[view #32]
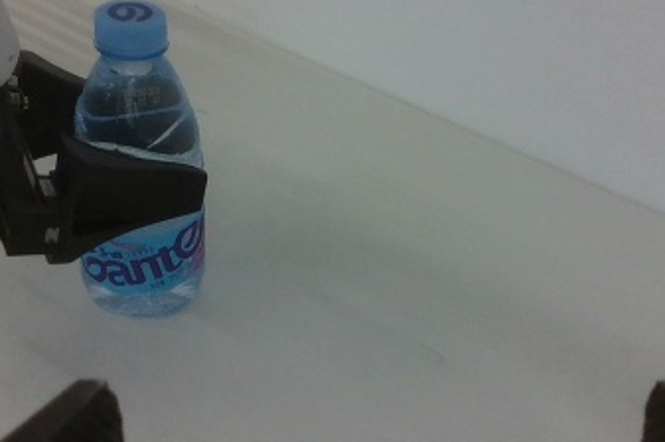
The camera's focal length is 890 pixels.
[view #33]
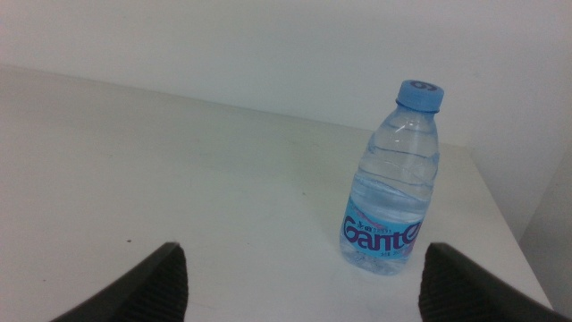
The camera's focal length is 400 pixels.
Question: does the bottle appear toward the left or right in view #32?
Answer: left

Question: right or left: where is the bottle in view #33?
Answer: right

